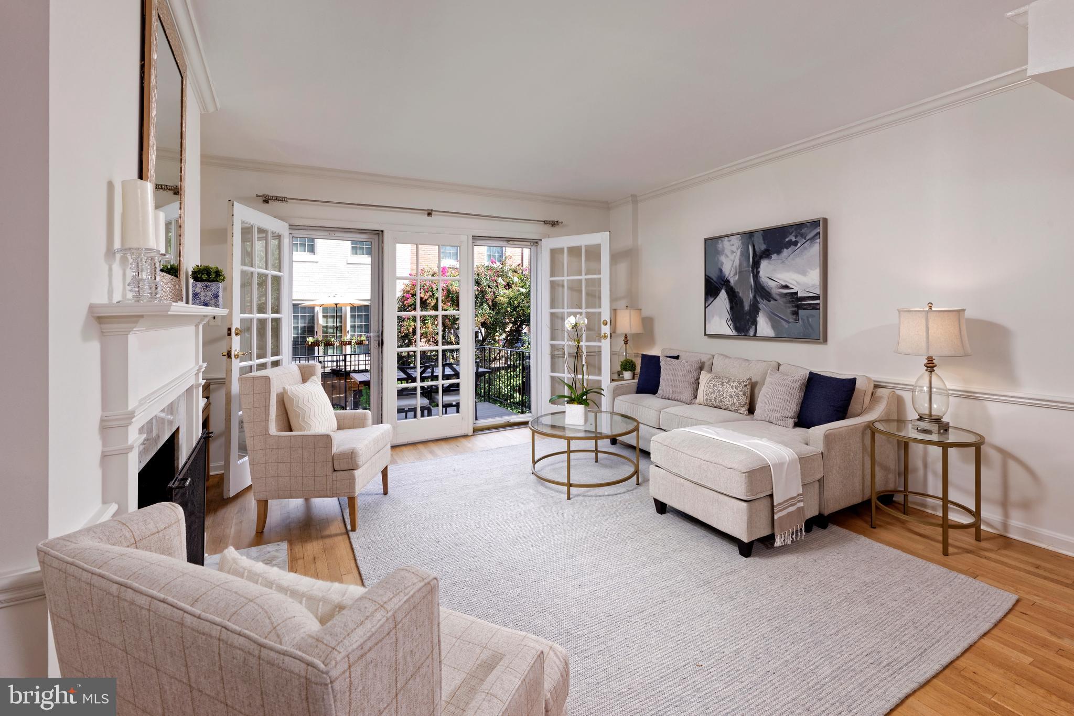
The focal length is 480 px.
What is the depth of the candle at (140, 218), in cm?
139.9
